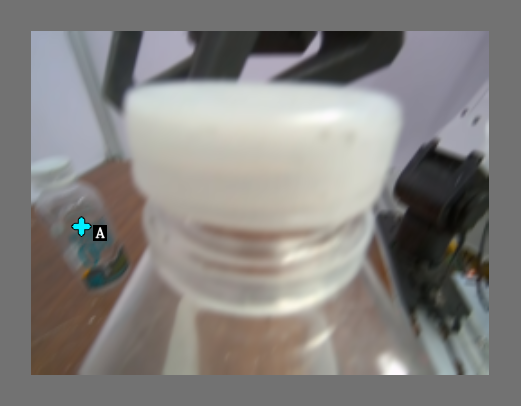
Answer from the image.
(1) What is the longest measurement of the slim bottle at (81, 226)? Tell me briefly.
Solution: Lengthwise, the slim bottle at (81, 226) comes in at around 16.6 cm.
